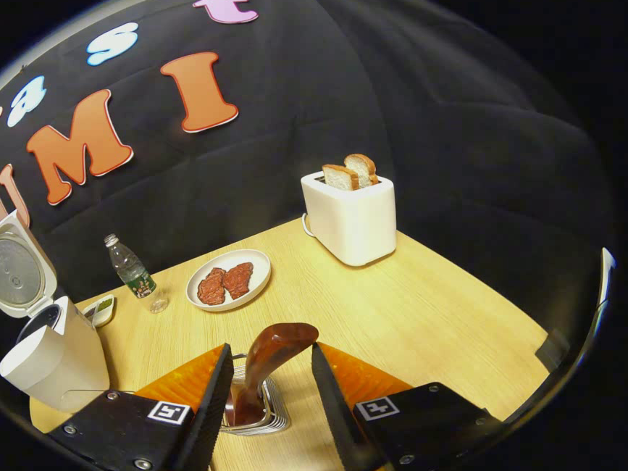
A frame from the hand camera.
Q1. Where along the depth axis is point (309, 311), counting from the camera, in millimeters?
A1. 361 millimetres.

Q2. how about point (218, 294), is it farther than 200 millimetres from the camera
(Y/N)
A2. Y.

Q3. How far away from the viewer does point (345, 88) sit, in millimeters?
A3. 598 millimetres.

Q4. Tell me the distance between the camera and point (360, 315). (Unit: millimeters)
A4. 332 millimetres.

Q5. Tell me the distance from the viewpoint to point (450, 252). (Unit: millimeters)
A5. 659 millimetres.

Q6. What's the camera's distance to point (341, 377), in millimeters?
A6. 98 millimetres.

